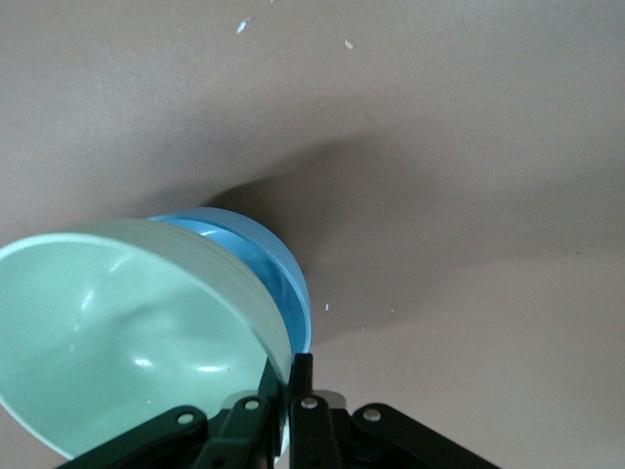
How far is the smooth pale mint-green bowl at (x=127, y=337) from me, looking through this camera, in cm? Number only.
19.5
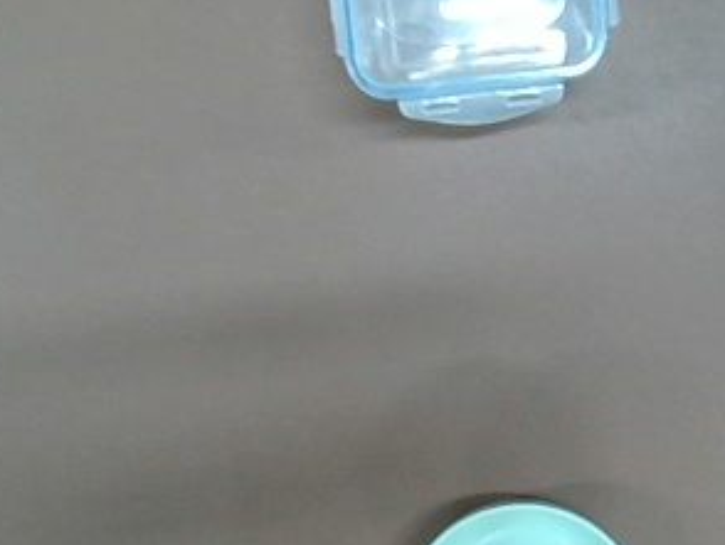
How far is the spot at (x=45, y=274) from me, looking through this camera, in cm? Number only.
58.9
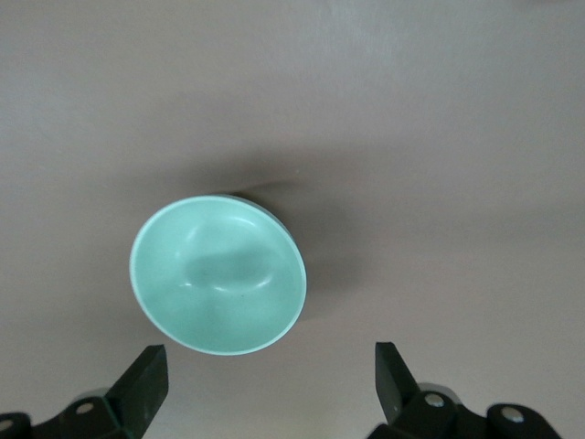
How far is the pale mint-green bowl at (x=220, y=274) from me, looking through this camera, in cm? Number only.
32.2
